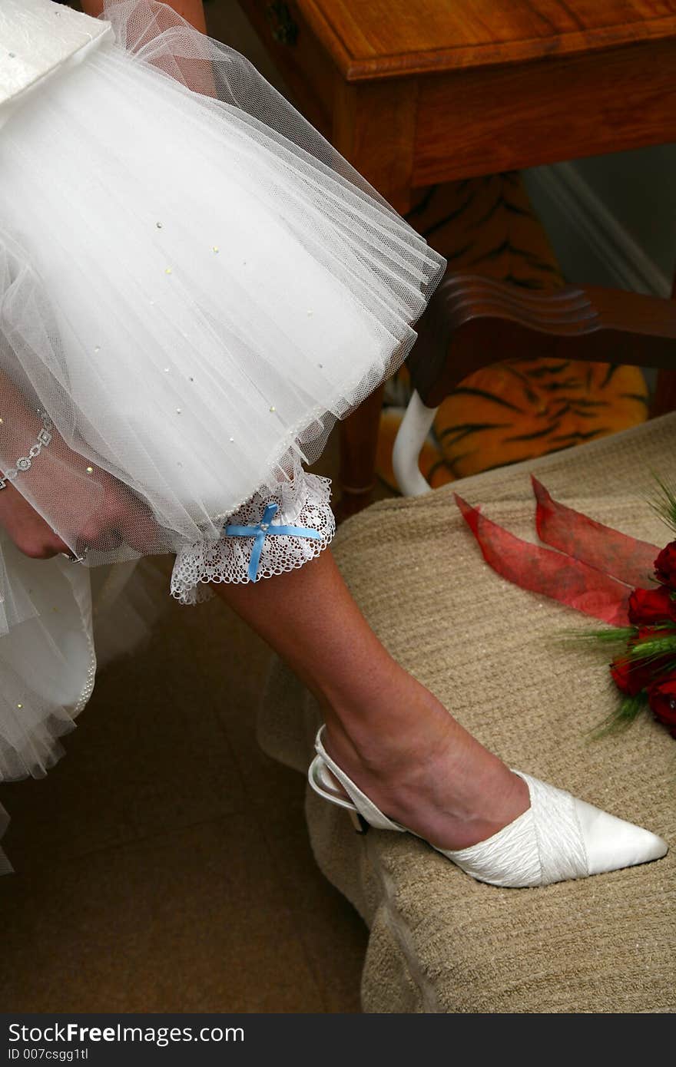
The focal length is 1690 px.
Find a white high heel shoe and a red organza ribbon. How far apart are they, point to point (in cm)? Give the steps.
White high heel shoe: at (519, 842), depth ~ 123.3 cm
Red organza ribbon: at (574, 559), depth ~ 135.4 cm
Gap in the image plane ~ 21.3 cm
Depth gap = 135.4 - 123.3 = 12.1 cm
Straight-line distance = sqrt(gap in the image plane**2 + depth gap**2) = sqrt(21.3**2 + 12.1**2) = 24.5 cm
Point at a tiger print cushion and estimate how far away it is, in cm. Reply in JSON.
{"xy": [511, 385], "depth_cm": 189.6}
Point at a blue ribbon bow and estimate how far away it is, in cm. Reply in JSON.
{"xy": [265, 533], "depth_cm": 114.2}
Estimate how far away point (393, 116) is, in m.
1.431
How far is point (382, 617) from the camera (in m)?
1.332
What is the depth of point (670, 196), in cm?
206.8
